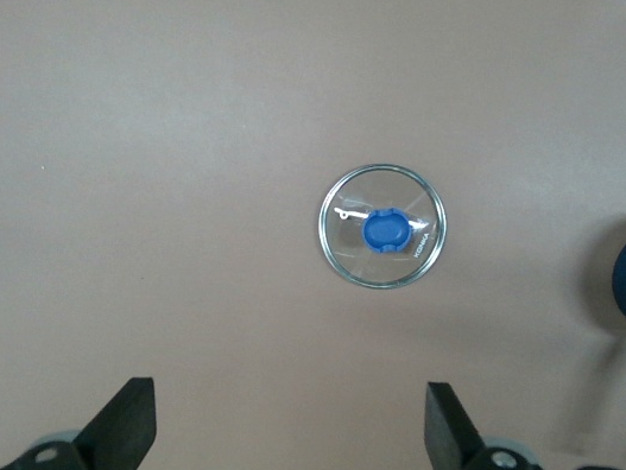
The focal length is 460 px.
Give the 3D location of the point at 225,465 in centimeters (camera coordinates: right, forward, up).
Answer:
(-13.1, 68.4, -34.4)

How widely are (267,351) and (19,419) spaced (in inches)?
15.41

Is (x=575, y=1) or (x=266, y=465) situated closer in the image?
(x=575, y=1)

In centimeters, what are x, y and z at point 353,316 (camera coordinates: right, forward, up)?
(5.7, 65.2, -11.5)

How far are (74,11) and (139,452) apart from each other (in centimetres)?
66.7

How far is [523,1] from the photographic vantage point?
1.960ft

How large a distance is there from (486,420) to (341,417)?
0.688 ft

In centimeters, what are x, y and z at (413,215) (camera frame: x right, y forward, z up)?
(13.9, 63.4, 2.7)

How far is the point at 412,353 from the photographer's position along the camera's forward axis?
2.144 feet

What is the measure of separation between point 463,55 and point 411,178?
177mm

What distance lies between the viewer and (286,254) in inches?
25.47

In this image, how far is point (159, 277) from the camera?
658 mm

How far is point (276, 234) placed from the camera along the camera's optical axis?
64.5 centimetres

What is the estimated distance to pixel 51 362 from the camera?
67.9 centimetres

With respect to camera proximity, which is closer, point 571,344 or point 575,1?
point 575,1

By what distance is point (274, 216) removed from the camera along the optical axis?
0.642 m

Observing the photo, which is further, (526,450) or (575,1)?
(526,450)

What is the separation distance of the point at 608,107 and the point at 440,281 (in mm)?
325

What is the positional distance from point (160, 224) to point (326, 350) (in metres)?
0.294

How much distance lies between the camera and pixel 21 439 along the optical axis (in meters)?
0.694

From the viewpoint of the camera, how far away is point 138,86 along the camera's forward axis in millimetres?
631
